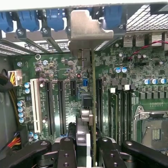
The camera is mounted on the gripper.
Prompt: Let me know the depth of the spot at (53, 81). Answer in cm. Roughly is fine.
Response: around 22 cm

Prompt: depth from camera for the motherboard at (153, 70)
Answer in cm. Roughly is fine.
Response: around 23 cm

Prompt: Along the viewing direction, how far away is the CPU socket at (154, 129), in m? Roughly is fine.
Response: around 0.24 m

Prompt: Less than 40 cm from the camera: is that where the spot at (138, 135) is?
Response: yes

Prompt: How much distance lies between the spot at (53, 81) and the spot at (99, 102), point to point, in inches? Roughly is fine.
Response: around 3 in

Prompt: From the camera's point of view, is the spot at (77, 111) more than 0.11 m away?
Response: yes

